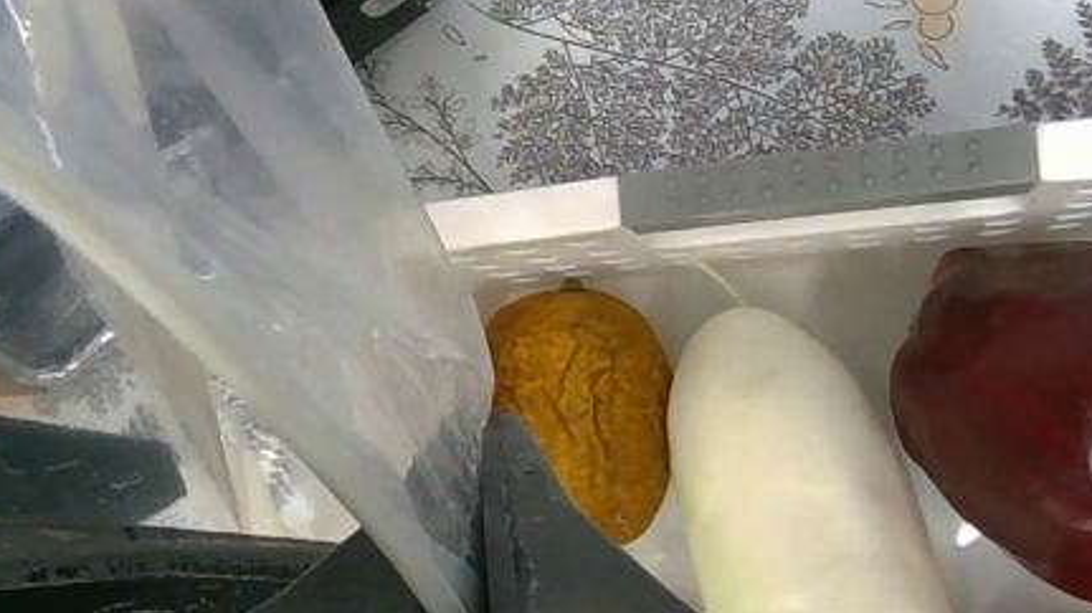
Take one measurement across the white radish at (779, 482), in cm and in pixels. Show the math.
Actual size ~ 5.0 cm
Edges: (683, 508), (896, 451)
Size in pixels = sqrt((896 - 683)**2 + (508 - 451)**2) = 220 px
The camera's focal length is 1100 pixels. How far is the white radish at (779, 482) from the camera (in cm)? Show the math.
Depth = focal length * actual size / size in pixels = 1100 * 5.0 / 220 = 25.0 cm
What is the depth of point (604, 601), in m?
0.08
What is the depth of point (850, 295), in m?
0.29
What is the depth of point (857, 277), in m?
0.29
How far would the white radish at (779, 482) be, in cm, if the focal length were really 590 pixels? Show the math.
Depth = focal length * actual size / size in pixels = 590 * 5.0 / 220 = 13.4 cm
